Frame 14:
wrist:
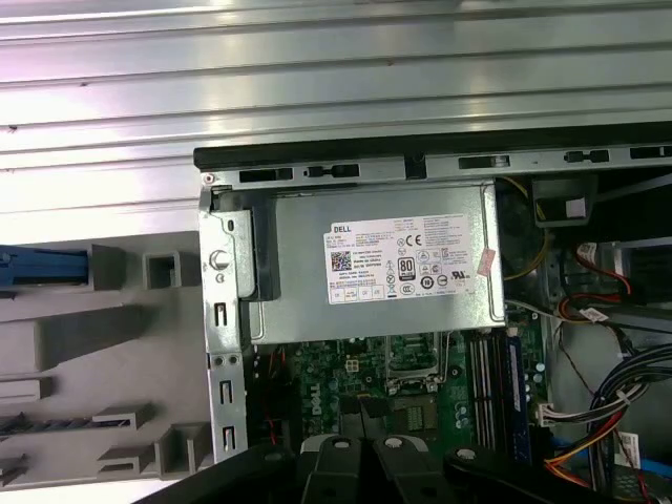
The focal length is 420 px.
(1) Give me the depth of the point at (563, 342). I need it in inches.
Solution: 14.6 inches
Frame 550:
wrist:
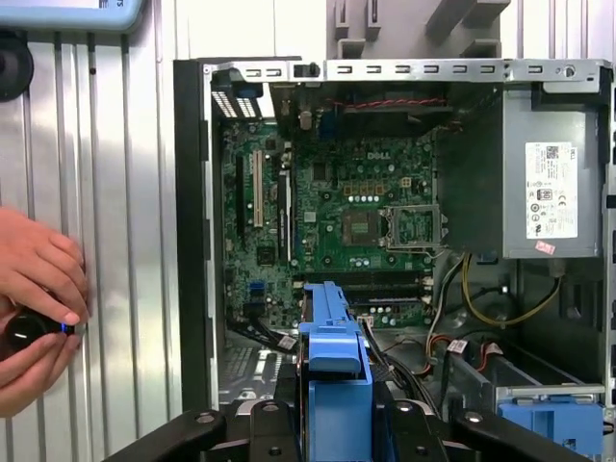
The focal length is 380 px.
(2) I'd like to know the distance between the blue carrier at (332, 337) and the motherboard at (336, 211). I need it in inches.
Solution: 12.4 inches
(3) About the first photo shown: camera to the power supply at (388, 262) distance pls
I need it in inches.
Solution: 8.7 inches
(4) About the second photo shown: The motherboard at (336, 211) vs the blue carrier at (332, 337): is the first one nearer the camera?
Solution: No
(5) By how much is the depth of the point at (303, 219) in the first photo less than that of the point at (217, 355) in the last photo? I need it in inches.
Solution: 3.1 inches
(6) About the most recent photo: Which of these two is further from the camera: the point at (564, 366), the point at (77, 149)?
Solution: The point at (77, 149)
